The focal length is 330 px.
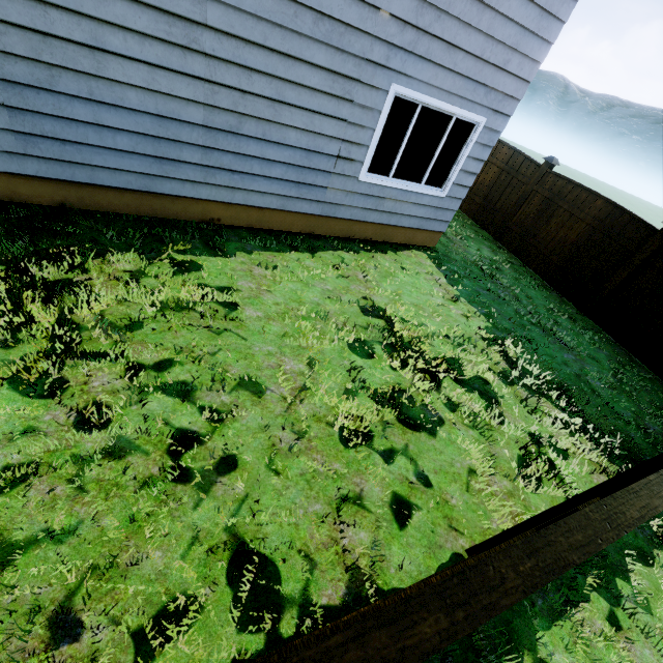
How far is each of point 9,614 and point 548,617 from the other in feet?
12.4

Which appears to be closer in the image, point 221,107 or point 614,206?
point 221,107

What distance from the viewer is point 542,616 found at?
2715 mm

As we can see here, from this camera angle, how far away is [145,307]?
3648 mm

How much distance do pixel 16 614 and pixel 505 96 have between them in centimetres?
807

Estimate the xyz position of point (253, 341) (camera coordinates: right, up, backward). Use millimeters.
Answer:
(-919, -116, -3895)

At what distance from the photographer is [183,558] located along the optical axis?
2.28 meters

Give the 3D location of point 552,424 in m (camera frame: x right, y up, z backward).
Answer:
(2.98, -1.25, -4.47)

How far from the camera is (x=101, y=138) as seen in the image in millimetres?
4090

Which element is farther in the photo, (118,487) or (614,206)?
(614,206)

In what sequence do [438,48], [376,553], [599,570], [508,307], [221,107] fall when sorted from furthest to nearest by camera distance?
1. [508,307]
2. [438,48]
3. [221,107]
4. [599,570]
5. [376,553]

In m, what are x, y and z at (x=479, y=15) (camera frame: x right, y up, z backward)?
(2.01, 4.32, -4.52)

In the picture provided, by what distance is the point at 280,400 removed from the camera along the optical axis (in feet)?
11.2

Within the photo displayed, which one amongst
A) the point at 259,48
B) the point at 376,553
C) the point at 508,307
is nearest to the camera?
the point at 376,553

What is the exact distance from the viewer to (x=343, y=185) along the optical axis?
565 cm

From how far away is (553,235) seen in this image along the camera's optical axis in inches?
316

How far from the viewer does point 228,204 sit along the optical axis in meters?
5.23

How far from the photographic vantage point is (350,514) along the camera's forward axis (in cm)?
283

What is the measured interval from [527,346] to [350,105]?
188 inches

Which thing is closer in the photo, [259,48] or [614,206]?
[259,48]

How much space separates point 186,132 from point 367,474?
15.5 ft

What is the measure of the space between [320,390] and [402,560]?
1678 mm

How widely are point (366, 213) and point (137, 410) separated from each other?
499cm
